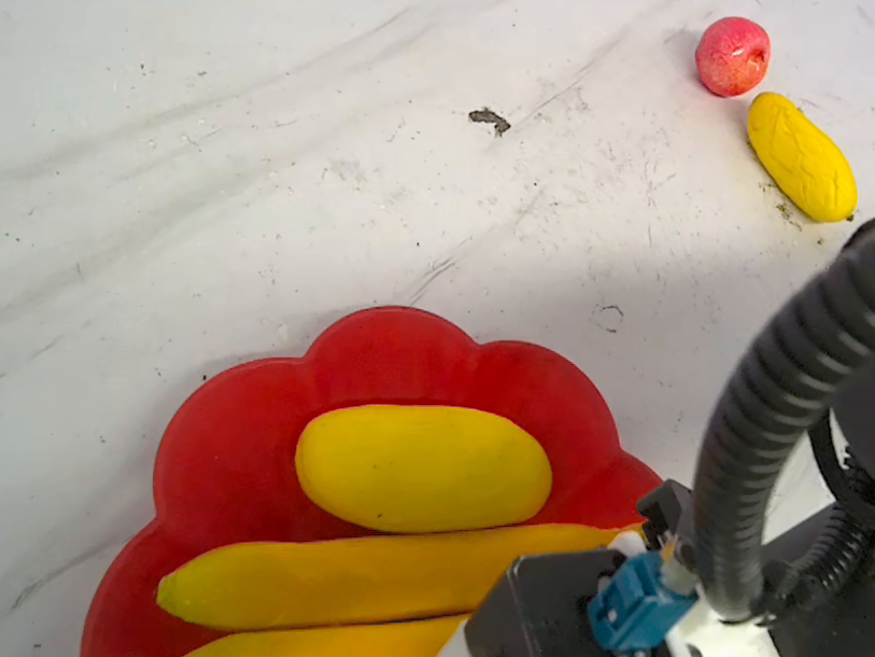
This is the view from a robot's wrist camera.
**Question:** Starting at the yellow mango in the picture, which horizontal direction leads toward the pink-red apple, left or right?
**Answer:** right

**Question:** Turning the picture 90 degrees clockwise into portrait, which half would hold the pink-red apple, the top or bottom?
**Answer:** bottom

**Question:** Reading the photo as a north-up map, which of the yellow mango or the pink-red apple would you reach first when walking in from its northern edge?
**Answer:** the pink-red apple

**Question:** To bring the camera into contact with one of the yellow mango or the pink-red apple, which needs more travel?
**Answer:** the pink-red apple

